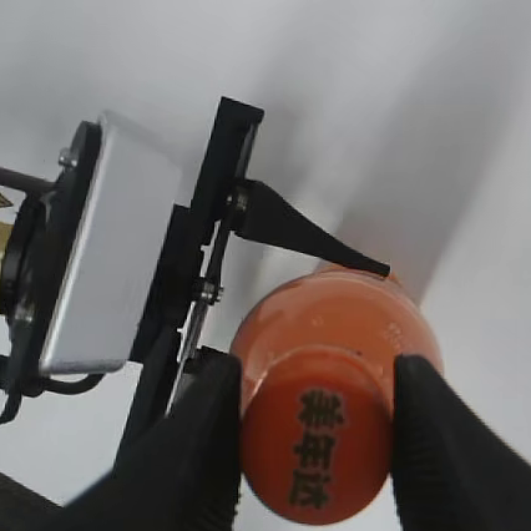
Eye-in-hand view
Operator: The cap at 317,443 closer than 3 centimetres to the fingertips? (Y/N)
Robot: Y
